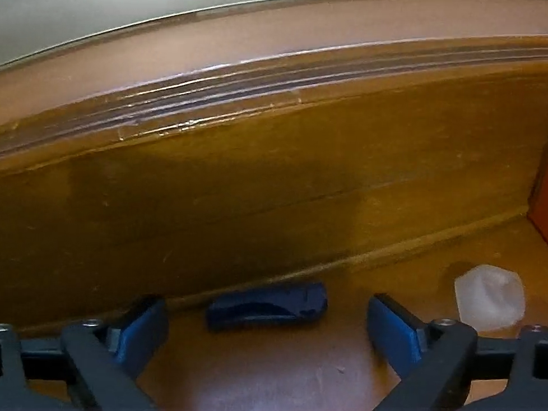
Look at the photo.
If a laser pointer's dot moved from the dark blue folding knife at (268, 306) to the translucent white cube at (489, 297) on a screen displaying this picture, would it travel left or right?
right
If the translucent white cube at (489, 297) were pushed directly away from the centre of the photo, which way would it move in the image, right or left?
right
